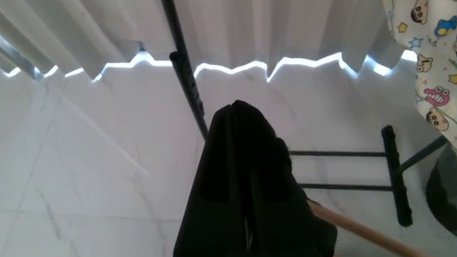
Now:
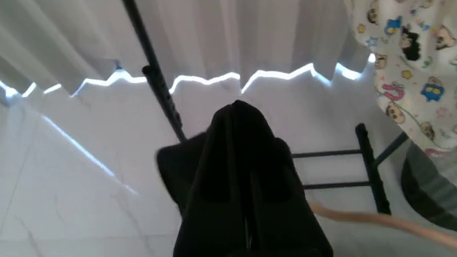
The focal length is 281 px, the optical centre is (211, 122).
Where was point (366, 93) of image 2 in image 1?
[396, 90]
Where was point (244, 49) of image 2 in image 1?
[272, 39]
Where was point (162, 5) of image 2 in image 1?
out of view
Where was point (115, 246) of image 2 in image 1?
[128, 227]
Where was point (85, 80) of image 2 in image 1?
[107, 65]
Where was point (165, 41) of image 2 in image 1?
[191, 25]
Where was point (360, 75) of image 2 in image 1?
[391, 71]
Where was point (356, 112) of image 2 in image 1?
[383, 112]
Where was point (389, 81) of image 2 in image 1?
[432, 85]
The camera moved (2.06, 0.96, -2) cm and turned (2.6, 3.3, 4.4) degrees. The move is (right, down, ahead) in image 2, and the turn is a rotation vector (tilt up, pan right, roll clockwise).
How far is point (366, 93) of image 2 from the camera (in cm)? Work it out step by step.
Same point in image 1: (396, 90)
Lens distortion: small
Without the rotation = (396, 90) rotated by (-2.6, -3.3, -4.4) degrees = (370, 91)
Shift in x = 370 − 366 = 4 px, too small to triangulate
Depth ≈ 135.4 cm
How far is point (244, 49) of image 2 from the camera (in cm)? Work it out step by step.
Same point in image 1: (272, 39)
Lens distortion: small
Without the rotation = (272, 39) rotated by (-2.6, -3.3, -4.4) degrees = (249, 50)
Shift in x = 249 − 244 = 5 px, too small to triangulate
Depth ≈ 144.7 cm
